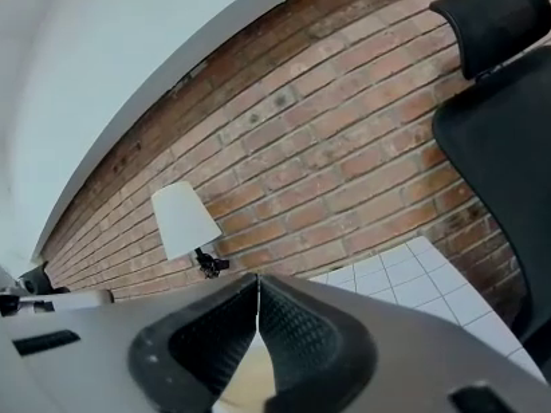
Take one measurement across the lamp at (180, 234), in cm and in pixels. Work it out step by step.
Real span ≈ 14.5 cm
Endpoints: (161, 241), (215, 223)
Apparent span = √((215 - 161)² + (241 - 223)²) = 57 px
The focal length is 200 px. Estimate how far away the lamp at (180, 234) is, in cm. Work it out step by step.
Distance from the camera = focal length · real span / apparent span = 200 · 14.5 / 57 = 50.9 cm
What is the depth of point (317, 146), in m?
0.488
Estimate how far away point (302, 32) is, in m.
0.470
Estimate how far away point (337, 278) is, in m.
0.428
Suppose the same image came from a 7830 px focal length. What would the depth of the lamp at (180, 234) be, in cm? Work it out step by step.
Distance from the camera = focal length · real span / apparent span = 7830 · 14.5 / 57 = 1991.8 cm
